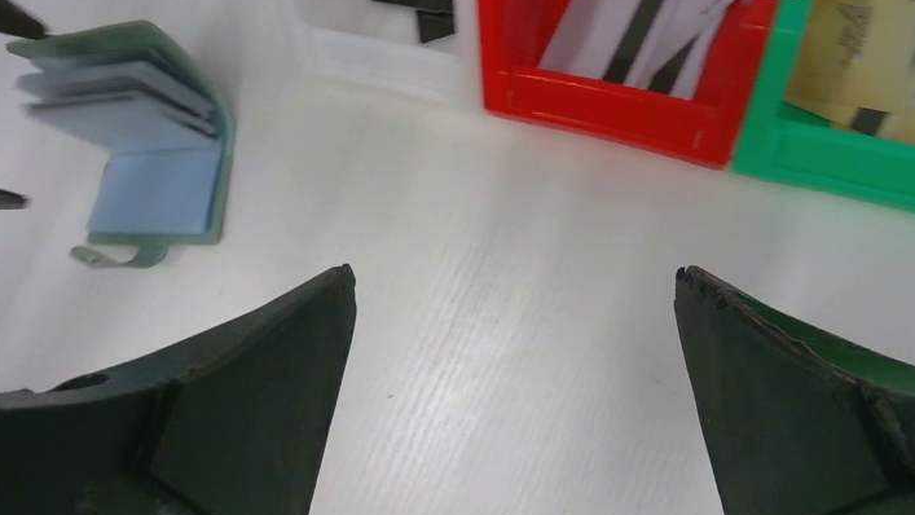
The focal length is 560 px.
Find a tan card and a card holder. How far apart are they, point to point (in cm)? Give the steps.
Tan card: pixel (870, 5), depth ~ 26.1 cm
Card holder: pixel (161, 202), depth ~ 35.7 cm
Difference in the image plane ~ 40.6 cm
Depth difference = 35.7 - 26.1 = 9.6 cm
Straight-line distance = sqrt(difference in the image plane**2 + depth difference**2) = sqrt(40.6**2 + 9.6**2) = 41.7 cm
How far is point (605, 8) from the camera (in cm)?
29.8
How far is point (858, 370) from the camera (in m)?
0.080
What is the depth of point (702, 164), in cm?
24.9
